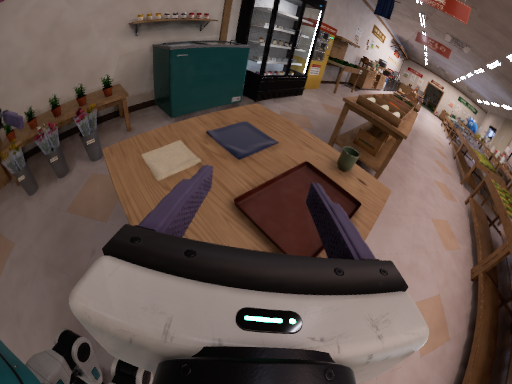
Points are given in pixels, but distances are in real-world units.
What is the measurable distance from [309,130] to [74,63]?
304.5cm

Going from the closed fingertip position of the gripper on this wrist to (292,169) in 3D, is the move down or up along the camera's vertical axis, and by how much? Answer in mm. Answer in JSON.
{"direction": "up", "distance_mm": 64}

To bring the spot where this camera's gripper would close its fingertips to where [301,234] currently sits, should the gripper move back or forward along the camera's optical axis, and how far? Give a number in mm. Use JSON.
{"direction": "forward", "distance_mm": 271}

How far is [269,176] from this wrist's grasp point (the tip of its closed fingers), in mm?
408

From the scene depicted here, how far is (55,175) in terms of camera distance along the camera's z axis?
1.268m

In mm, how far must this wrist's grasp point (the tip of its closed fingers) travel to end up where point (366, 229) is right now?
468

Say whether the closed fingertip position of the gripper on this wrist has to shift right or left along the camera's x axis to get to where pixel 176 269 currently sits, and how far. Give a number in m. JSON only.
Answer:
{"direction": "left", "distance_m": 0.032}

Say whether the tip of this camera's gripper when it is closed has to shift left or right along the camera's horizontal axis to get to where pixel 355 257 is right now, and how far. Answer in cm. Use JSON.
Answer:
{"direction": "right", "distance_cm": 5.0}

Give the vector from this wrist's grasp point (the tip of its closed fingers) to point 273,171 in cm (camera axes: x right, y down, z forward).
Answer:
(5.0, -5.7, 42.5)

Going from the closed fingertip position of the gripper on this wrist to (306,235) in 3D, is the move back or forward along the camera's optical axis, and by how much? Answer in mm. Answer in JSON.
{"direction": "forward", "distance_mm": 271}

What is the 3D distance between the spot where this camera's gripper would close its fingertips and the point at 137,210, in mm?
386

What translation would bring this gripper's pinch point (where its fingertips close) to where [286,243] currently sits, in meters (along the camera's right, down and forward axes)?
(0.066, 0.127, 0.247)

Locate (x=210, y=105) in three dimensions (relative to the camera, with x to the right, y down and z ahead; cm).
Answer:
(-58.4, -111.1, 239.0)

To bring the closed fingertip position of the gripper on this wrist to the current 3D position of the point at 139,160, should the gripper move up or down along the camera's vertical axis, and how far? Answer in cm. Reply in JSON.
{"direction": "up", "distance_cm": 9.3}

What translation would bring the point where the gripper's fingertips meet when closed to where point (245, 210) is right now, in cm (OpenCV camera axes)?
(-3.1, 5.4, 29.5)

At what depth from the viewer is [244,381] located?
2.7 centimetres

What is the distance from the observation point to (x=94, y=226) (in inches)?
42.38

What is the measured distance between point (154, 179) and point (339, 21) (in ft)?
19.404

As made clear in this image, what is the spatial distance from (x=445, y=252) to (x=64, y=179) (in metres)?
3.888

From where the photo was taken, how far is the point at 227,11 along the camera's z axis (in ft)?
6.727
